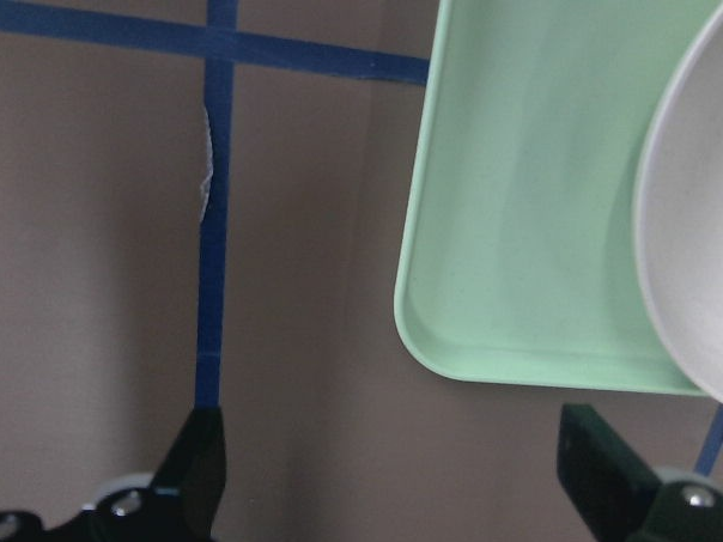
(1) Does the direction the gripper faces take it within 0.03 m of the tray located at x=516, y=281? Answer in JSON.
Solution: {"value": false}
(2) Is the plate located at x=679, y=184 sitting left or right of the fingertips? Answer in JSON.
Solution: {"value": "right"}
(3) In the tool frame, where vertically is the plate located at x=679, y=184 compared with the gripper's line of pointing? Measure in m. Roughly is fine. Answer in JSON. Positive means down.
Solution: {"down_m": -0.06}
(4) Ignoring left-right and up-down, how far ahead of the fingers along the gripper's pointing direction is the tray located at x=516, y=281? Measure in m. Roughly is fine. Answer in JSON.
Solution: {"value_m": 0.08}
